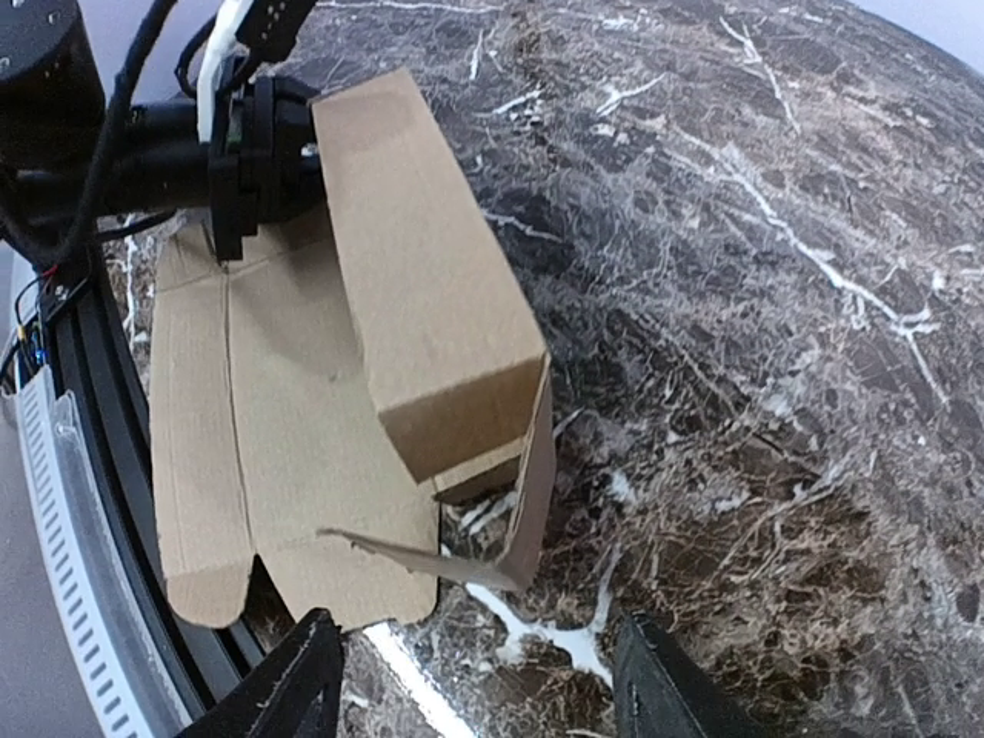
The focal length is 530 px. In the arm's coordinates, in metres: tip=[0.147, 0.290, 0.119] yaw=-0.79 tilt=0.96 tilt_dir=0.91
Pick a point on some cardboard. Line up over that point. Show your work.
Cardboard: at (385, 337)
Where the gripper would land: (533, 636)
Gap right in the picture ≈ -0.030 m
Gap up in the picture ≈ 0.080 m
Picture right, in the arm's axes = (cos(yaw), sin(yaw)) = (cos(-0.79), sin(-0.79)) = (0.704, -0.710)
Picture up, in the arm's axes = (-sin(yaw), cos(yaw)) = (0.710, 0.704)
Move = gap right × picture right + gap up × picture up = -0.030 × (0.704, -0.710) + 0.080 × (0.710, 0.704) = (0.036, 0.078) m
Target = tip + move = (0.147, 0.290) + (0.036, 0.078) = (0.183, 0.368) m
Length of the move = √(0.036² + 0.078²) = 0.086 m
Lined up before moving (within 0.02 m)? 0.086 ≥ 0.02, so no
